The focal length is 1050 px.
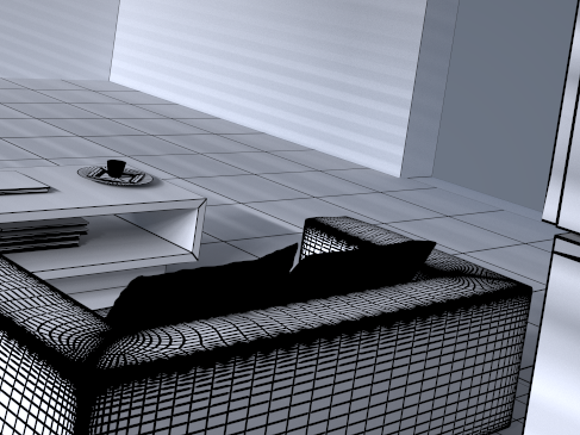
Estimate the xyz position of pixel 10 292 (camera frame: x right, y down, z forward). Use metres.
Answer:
(-0.69, 0.18, 2.77)

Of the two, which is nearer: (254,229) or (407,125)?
(254,229)

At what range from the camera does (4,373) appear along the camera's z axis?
8.51 feet

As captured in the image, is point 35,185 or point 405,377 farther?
point 35,185

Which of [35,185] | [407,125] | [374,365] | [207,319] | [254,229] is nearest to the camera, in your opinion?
[207,319]

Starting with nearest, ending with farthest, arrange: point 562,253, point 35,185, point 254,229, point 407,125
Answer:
point 562,253, point 35,185, point 254,229, point 407,125

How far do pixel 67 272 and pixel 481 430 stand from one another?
1777 millimetres

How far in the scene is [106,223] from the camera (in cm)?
498

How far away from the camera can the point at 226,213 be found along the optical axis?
19.8ft

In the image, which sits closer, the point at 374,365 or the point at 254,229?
the point at 374,365

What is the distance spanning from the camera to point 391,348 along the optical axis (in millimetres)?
3000

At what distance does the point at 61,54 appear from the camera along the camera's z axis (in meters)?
9.98

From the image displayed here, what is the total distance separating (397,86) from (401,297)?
15.3ft

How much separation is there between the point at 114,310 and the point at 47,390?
0.31 metres

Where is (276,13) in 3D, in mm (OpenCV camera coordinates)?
(-117, -1666, 8558)

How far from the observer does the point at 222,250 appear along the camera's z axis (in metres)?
5.32

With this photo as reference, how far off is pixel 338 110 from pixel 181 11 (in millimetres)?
2219

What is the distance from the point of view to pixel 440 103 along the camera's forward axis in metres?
7.76

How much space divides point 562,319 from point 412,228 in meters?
4.96

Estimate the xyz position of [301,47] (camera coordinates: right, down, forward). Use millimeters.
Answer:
(88, -1356, 8359)

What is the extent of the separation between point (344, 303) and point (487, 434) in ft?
2.55

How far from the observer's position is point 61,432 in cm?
242

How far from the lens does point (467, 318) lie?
3215 millimetres
